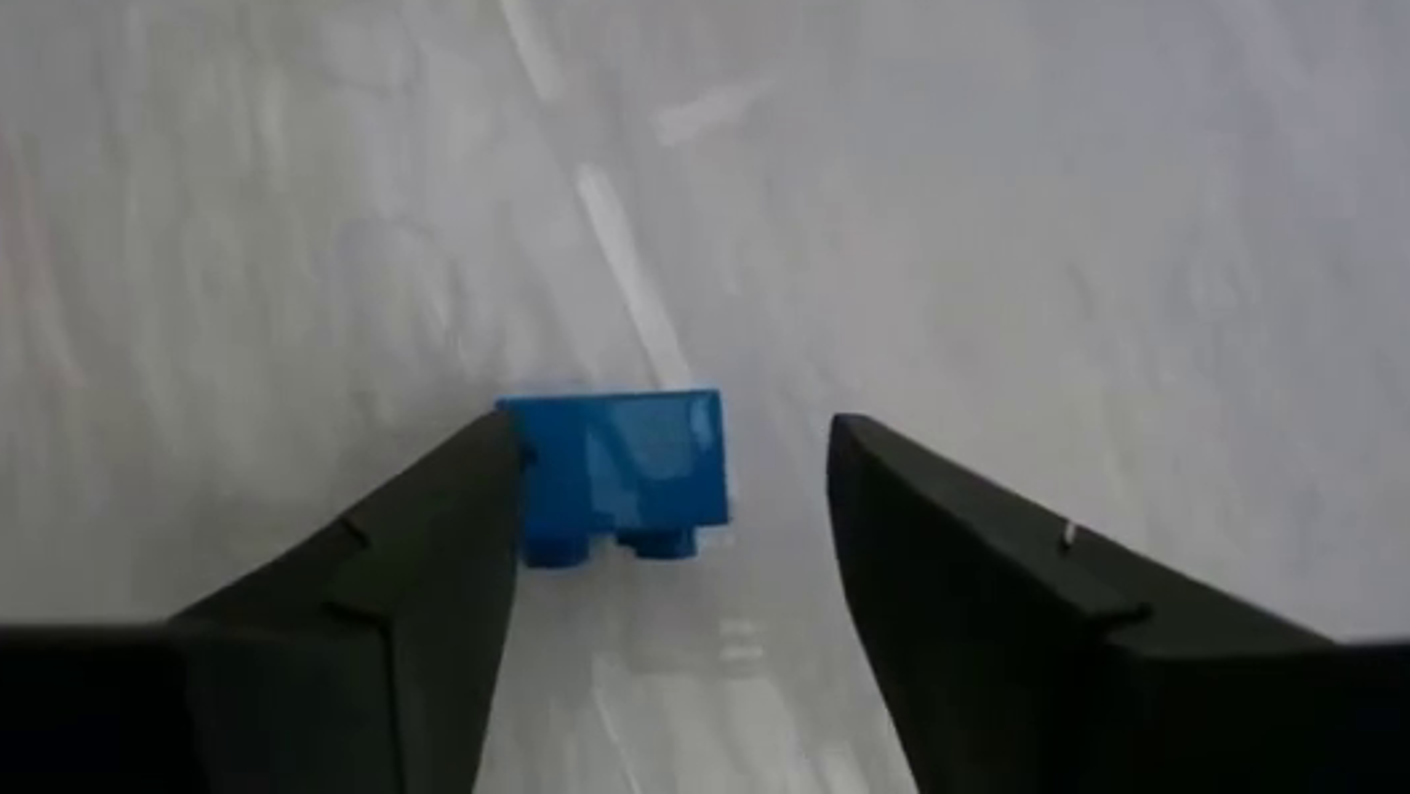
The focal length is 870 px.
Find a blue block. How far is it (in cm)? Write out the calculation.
Location: (617, 475)
Endpoints: (610, 395), (621, 542)
Apparent span = √((621 − 610)² + (542 − 395)²) = 147 px
True span ≈ 2.0 cm
Depth = focal length × true span ÷ apparent span = 870 × 2.0 ÷ 147 = 11.8 cm
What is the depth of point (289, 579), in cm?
6.6
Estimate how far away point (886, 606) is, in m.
0.09
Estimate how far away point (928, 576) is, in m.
0.08
